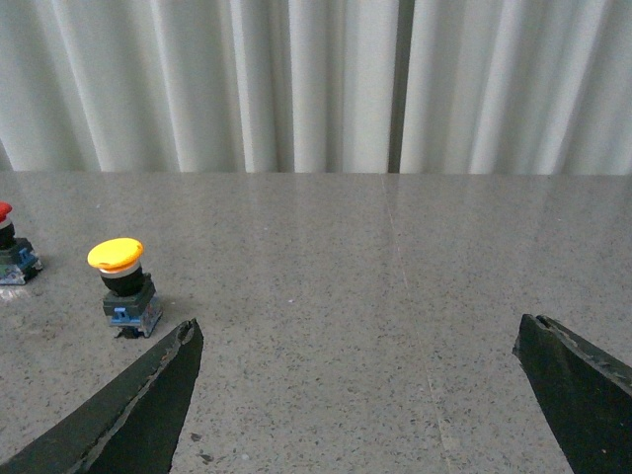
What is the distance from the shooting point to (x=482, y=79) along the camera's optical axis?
24.18 inches

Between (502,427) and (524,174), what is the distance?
1.800ft

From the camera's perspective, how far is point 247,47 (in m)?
0.58

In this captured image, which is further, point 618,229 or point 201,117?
point 201,117

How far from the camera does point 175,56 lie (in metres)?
0.59

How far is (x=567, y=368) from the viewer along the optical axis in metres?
0.08

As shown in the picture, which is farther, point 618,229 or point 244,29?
point 244,29

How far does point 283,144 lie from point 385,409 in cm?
51.6

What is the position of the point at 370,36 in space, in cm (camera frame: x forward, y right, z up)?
(57.4, 8.0, 30.2)

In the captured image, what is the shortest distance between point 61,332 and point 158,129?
46.4 cm

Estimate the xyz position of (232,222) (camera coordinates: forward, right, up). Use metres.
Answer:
(0.506, -0.108, 0.024)

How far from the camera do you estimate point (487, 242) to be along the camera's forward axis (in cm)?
46.3

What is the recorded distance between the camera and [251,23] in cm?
57.0

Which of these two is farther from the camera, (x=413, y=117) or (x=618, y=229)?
(x=413, y=117)

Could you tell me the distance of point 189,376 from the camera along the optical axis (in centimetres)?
9.1

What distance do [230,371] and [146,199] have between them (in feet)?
1.20

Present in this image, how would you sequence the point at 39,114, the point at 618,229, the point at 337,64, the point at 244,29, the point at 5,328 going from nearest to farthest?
the point at 5,328, the point at 618,229, the point at 244,29, the point at 337,64, the point at 39,114

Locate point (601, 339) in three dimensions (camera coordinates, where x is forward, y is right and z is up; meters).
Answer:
(0.324, 0.238, -0.081)

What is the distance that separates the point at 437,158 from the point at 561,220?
0.24 m

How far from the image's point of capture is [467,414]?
26.3cm

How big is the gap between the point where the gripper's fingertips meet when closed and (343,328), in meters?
0.24

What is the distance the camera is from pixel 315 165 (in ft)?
2.23

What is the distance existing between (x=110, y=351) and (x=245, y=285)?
12.9 centimetres

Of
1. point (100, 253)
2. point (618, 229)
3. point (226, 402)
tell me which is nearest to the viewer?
point (226, 402)

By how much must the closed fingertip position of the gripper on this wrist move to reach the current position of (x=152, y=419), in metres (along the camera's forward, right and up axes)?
(-0.025, -0.040, -0.012)

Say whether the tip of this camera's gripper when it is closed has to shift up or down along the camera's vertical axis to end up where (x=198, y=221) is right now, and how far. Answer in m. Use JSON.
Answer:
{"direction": "up", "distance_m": 0.048}

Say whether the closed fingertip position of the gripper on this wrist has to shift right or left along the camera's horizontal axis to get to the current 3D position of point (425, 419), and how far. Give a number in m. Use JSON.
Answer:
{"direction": "right", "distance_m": 0.065}
